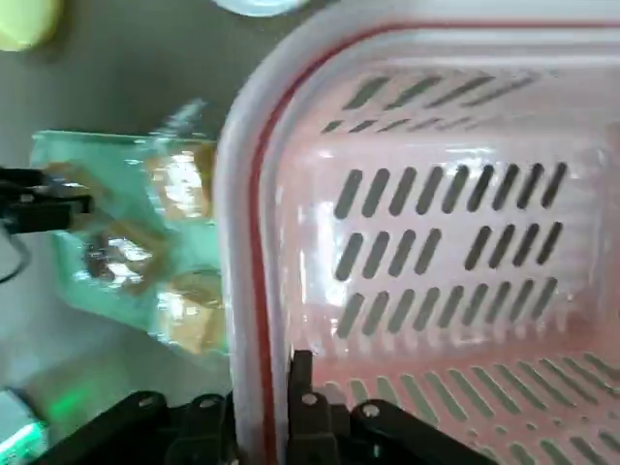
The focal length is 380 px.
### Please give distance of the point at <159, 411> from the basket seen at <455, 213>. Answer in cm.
Around 21.3cm, point to point.

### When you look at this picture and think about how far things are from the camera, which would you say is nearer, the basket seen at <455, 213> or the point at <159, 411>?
It's the point at <159, 411>.

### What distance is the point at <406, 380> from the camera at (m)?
Maybe 0.247m.

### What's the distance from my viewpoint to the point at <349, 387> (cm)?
It's about 24.3cm away.

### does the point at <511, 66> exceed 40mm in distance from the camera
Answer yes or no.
yes

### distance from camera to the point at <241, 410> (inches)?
Roughly 4.1in.

